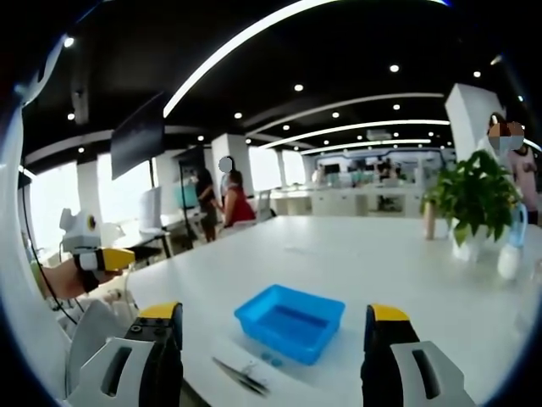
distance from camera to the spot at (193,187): 1.958 m
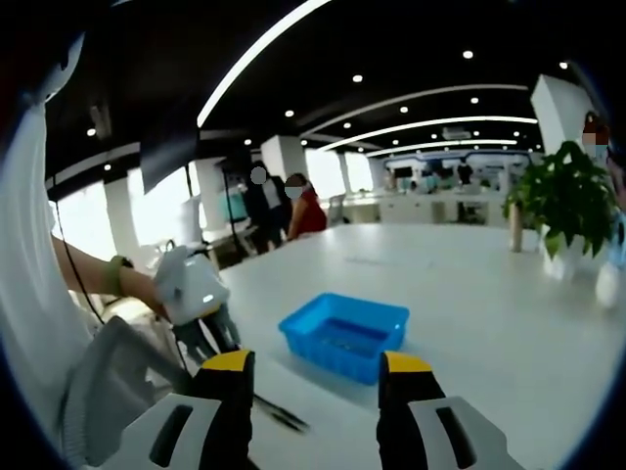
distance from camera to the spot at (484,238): 0.634 m
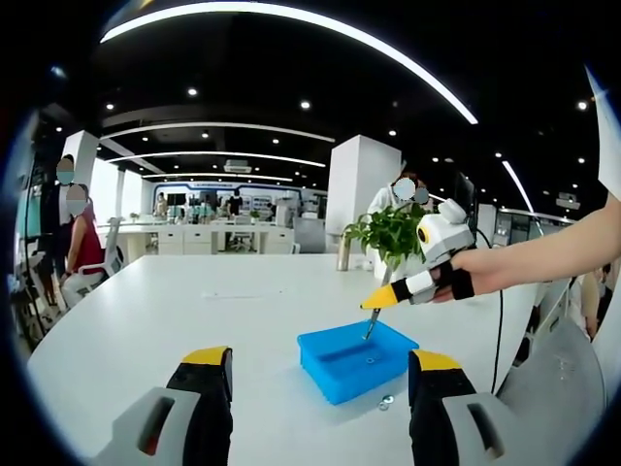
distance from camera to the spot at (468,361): 0.292 m
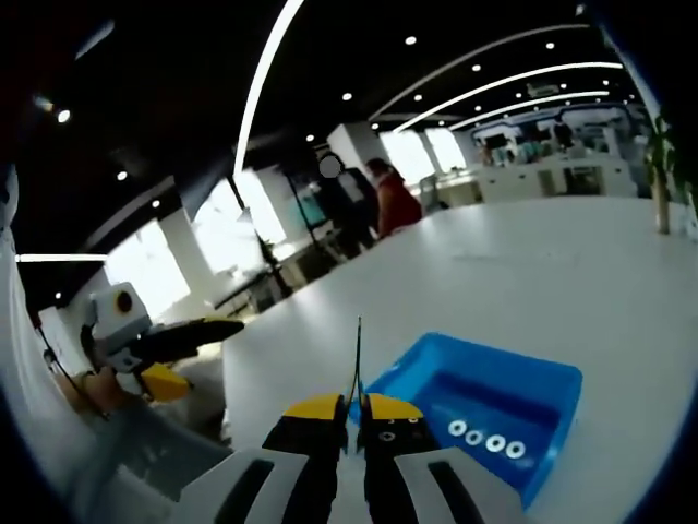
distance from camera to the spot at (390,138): 4.446 m
